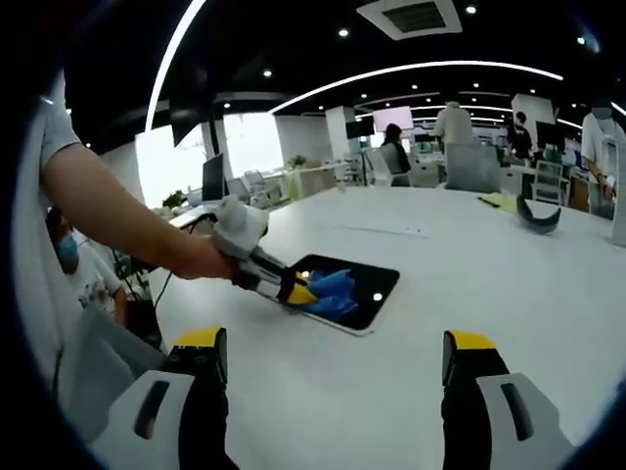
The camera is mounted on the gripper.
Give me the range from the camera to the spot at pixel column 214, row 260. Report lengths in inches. I'd say 10.0 inches.
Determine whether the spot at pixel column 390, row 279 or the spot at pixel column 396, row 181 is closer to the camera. Closer: the spot at pixel column 390, row 279
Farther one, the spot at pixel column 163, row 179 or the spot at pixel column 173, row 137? The spot at pixel column 163, row 179 is more distant.
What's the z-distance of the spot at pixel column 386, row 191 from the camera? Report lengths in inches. The spot at pixel column 386, row 191 sits about 40.2 inches away.
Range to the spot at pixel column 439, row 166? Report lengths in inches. Estimated at 90.9 inches.
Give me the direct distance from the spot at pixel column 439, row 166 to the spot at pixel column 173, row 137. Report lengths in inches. Around 112.4 inches.
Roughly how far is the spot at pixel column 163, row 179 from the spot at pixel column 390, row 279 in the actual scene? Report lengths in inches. The distance is about 183.6 inches.
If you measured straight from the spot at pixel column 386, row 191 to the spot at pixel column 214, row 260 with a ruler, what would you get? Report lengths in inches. Roughly 37.2 inches in a straight line.
